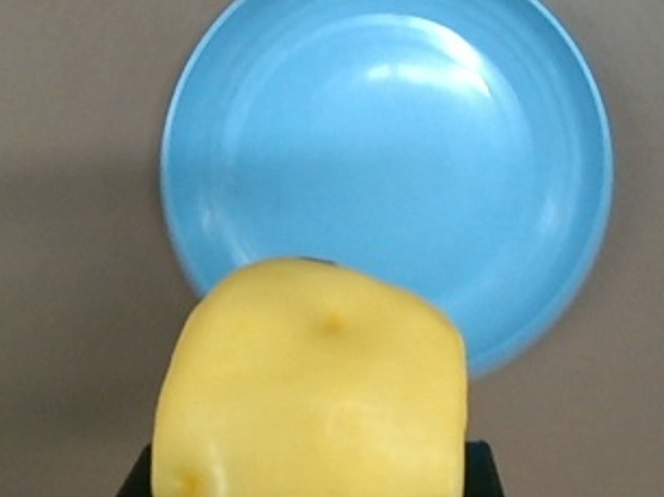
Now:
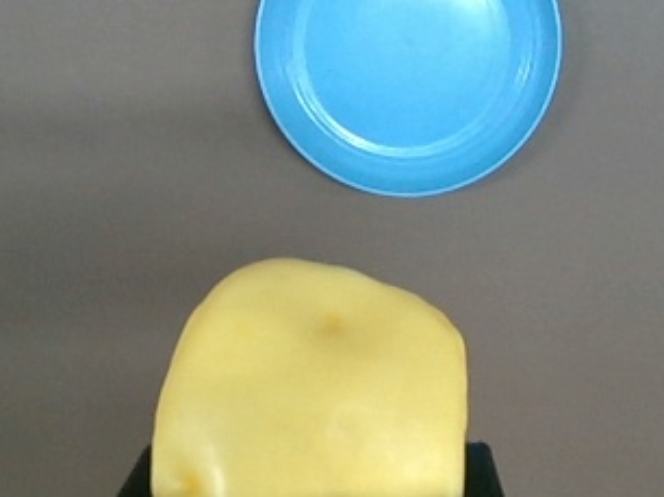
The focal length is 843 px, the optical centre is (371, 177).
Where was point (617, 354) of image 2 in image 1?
out of view
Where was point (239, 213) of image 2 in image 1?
[154, 408]
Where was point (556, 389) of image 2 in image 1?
out of view
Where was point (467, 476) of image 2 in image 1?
on the gripper
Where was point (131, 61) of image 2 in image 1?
out of view
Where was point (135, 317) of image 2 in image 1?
out of view
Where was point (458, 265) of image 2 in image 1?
hidden
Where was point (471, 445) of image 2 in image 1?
on the gripper
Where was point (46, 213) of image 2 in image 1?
out of view
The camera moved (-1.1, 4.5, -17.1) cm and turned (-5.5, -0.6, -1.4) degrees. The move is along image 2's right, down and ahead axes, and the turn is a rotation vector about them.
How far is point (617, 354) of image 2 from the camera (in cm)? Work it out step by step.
Same point in image 1: out of view, so can't triangulate
Estimated depth ≈ 60.3 cm
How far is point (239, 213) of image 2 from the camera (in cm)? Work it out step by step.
Same point in image 1: (154, 408)
Lens distortion: small
With the camera's turn undone = (154, 408) rotated by (5.5, 0.6, 1.4) degrees = (163, 317)
Disparity in y = 317 - 213 = 104 px
Pixels from centre = 317 - 177 = 140 px
Depth = (focal length × move down - pixels from centre × move ahead) / disparity = (843 × 4.5 - 140 × (-17.1)) / 104 = (3793.5 - (-2394)) / 104 = 6187.5 / 104 = 59.5 cm
